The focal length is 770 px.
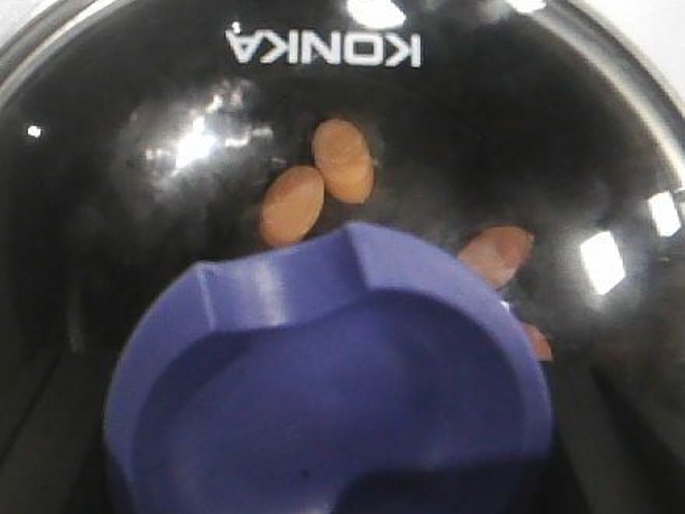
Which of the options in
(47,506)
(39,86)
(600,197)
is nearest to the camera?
(47,506)

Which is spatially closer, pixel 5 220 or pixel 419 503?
pixel 419 503

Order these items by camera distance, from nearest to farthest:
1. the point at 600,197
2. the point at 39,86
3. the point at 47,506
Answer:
the point at 47,506 < the point at 39,86 < the point at 600,197

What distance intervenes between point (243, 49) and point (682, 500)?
0.407 feet

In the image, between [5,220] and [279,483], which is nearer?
[279,483]

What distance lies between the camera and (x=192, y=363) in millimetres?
87

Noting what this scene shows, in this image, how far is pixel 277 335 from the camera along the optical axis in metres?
0.089

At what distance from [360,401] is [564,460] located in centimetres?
2.6

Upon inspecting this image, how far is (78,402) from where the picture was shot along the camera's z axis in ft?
0.317

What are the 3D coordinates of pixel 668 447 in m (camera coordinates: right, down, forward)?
(0.037, 0.022, 0.089)

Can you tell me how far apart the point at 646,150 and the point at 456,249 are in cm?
9.0

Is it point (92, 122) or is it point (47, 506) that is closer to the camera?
point (47, 506)

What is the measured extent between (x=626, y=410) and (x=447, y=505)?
26mm

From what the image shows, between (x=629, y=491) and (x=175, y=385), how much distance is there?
5.3cm

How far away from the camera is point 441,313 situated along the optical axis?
0.288ft

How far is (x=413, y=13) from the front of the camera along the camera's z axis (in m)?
0.164

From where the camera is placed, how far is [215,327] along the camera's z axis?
0.275 feet

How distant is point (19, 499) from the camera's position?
0.083m

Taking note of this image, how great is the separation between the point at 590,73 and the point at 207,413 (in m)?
0.107

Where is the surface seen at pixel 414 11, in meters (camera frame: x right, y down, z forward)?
(0.015, -0.053, 0.164)

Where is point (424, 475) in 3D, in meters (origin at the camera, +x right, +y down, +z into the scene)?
(0.010, 0.027, 0.095)

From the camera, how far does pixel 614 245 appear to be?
0.178 metres

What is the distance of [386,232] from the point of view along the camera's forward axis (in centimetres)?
9.0
